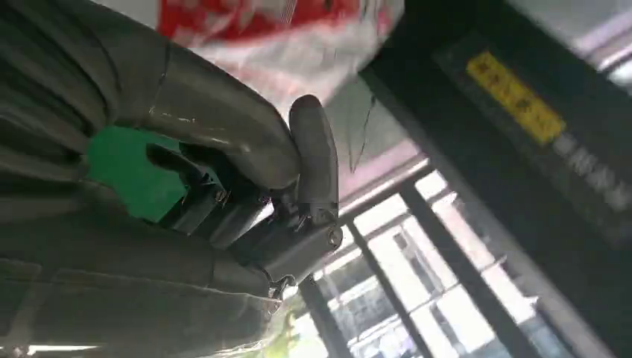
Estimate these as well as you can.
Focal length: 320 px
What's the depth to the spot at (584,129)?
9.5 inches

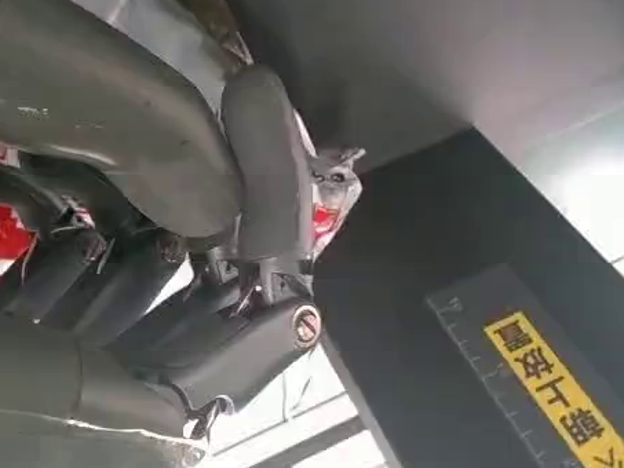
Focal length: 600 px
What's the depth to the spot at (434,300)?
12.2 inches

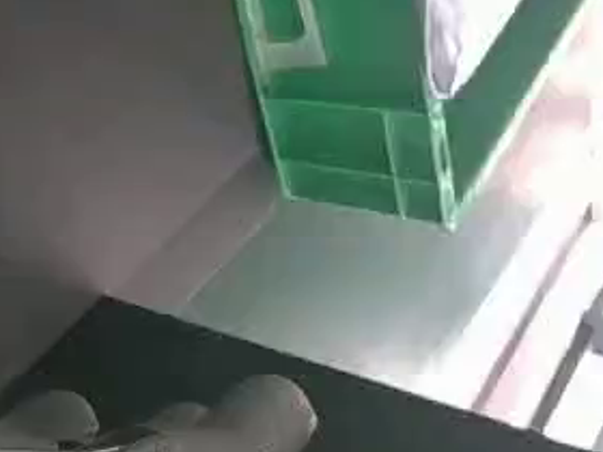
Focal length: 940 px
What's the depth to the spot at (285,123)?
21.2 inches

